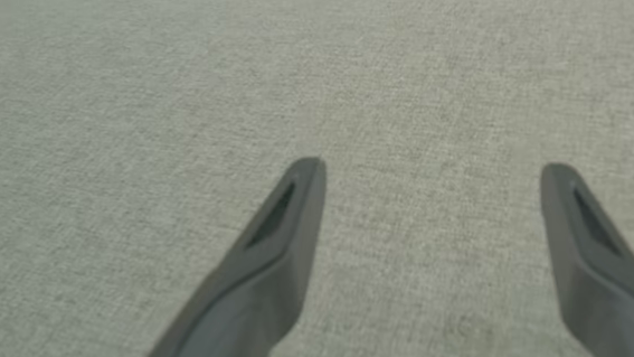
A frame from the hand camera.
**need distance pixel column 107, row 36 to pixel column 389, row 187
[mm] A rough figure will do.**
206 millimeters

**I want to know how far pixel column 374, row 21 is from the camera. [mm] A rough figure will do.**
252 millimeters

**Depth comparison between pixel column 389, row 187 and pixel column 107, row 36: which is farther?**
Pixel column 107, row 36

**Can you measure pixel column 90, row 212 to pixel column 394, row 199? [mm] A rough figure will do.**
101 millimeters

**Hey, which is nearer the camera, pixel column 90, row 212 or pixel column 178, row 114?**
Pixel column 90, row 212

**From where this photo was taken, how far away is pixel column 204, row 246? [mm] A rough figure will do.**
169 millimeters

